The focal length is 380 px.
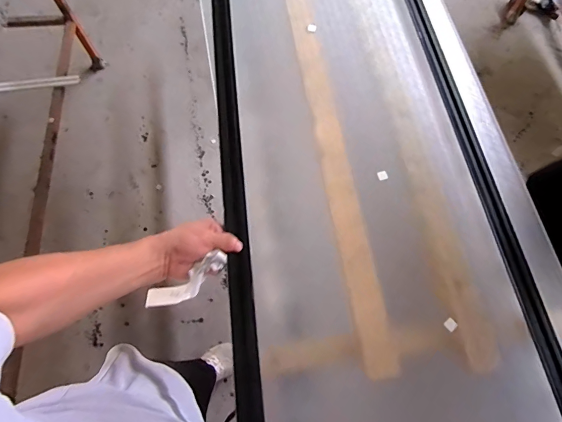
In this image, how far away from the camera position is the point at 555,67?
6.413ft

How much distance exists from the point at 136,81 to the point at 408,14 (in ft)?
4.557

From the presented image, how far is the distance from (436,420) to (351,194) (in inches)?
16.75

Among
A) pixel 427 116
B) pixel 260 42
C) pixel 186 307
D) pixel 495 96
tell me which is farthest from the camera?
pixel 495 96

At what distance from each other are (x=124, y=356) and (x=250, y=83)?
634mm

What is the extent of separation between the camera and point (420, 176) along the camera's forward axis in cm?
75.8

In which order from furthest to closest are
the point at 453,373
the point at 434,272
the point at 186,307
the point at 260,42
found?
1. the point at 186,307
2. the point at 260,42
3. the point at 434,272
4. the point at 453,373

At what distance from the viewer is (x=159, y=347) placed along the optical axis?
145.0 centimetres

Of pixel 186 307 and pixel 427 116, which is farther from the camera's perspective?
pixel 186 307

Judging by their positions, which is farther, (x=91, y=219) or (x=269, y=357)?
(x=91, y=219)

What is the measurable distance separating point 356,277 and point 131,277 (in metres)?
0.398

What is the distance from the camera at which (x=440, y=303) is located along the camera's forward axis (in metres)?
0.686

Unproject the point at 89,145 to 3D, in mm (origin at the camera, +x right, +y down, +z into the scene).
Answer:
(-870, -299, 1708)

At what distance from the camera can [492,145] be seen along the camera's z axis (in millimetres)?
765

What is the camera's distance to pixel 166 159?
170.9 cm

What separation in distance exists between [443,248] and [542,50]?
1.909 meters

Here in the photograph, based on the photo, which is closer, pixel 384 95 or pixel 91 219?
pixel 384 95

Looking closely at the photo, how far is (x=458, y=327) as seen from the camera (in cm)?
66.1

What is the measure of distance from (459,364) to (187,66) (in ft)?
5.949

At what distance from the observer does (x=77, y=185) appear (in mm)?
1634

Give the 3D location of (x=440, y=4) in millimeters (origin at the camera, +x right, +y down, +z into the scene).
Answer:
(390, -505, 920)

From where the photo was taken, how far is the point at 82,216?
1638 mm

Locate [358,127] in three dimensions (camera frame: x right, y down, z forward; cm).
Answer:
(16.6, -17.7, 80.1)
